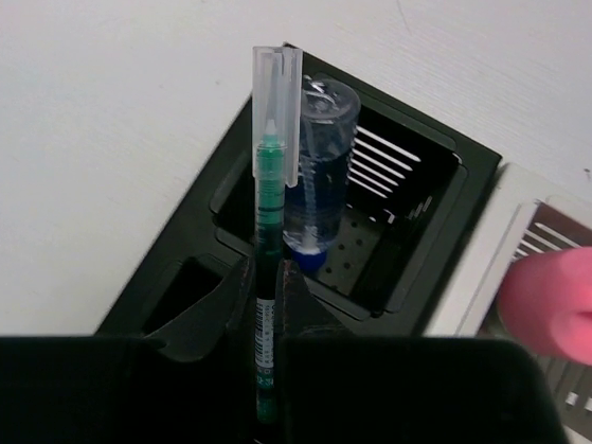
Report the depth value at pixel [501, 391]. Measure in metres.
0.032 metres.
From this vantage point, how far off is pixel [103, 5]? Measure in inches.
13.1 inches.
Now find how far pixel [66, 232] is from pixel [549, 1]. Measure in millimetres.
426 millimetres.
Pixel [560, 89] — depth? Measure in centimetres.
33.2 centimetres.
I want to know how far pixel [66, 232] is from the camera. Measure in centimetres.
29.2 centimetres.
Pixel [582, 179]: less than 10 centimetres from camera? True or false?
False.
